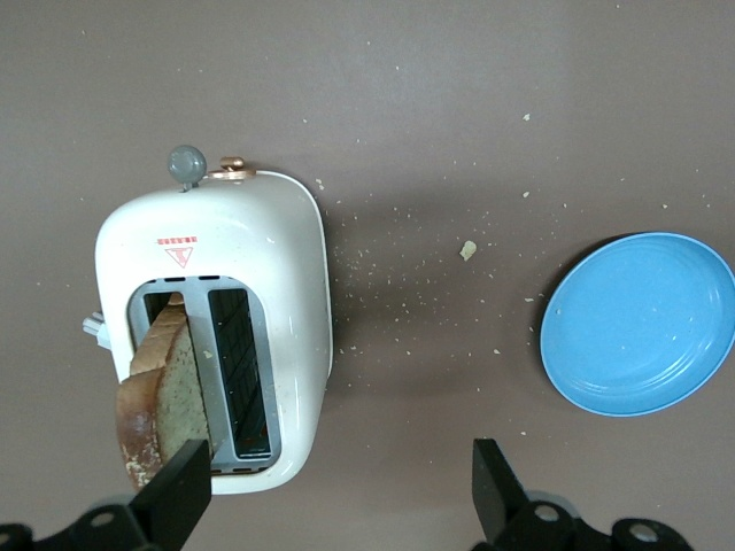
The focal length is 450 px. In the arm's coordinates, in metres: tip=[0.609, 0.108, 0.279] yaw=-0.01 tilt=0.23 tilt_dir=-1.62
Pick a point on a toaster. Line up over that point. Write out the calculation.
Toaster: at (281, 241)
Spot straight below the gripper: (362, 251)
Gap right in the picture ~ -0.045 m
Gap up in the picture ~ 0.047 m
Picture right, in the arm's axes = (cos(yaw), sin(yaw)) = (cos(-0.01), sin(-0.01)) = (1.000, -0.010)
Picture up, in the arm's axes = (-sin(yaw), cos(yaw)) = (0.010, 1.000)
Move = gap right * picture right + gap up * picture up = -0.045 * (1.000, -0.010) + 0.047 * (0.010, 1.000) = (-0.045, 0.047) m
New position = tip + move = (0.609, 0.108) + (-0.045, 0.047) = (0.564, 0.155) m
Length of the move = sqrt((-0.045)**2 + 0.047**2) = 0.065 m
Already lined up (within 0.02 m)? 0.065 >= 0.02, so no
